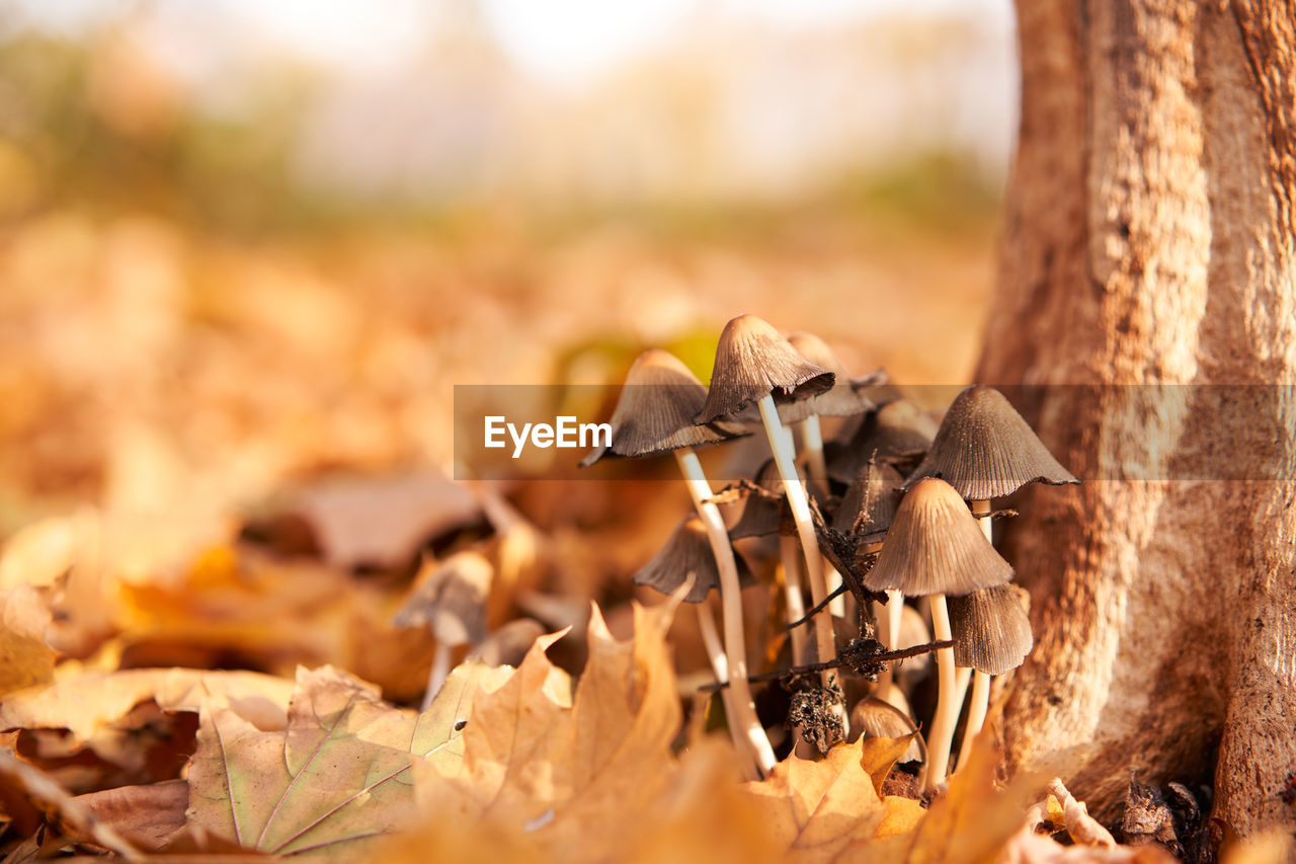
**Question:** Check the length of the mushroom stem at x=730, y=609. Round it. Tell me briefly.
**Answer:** I'd say 7 centimetres.

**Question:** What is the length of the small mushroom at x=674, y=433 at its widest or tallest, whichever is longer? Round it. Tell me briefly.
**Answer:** Approximately 9 centimetres.

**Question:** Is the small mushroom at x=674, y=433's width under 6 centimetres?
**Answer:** Yep.

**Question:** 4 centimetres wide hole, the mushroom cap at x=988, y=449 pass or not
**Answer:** Yep.

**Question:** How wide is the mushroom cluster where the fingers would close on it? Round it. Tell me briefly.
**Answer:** Around 10 centimetres, I'd say.

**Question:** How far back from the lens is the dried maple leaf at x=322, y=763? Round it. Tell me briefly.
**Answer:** The depth is 21 centimetres.

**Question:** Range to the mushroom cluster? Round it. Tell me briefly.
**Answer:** 21 centimetres.

